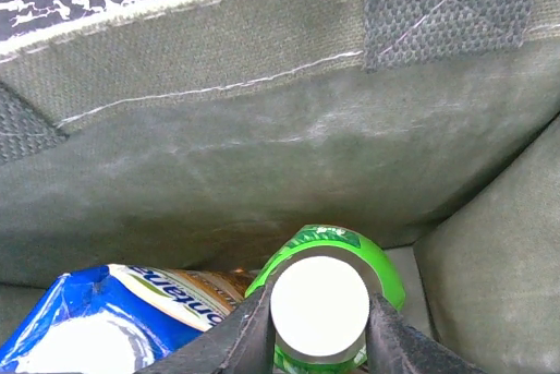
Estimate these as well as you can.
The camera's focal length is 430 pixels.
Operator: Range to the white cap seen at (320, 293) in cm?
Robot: 13.7
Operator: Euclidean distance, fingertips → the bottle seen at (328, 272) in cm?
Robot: 1.5
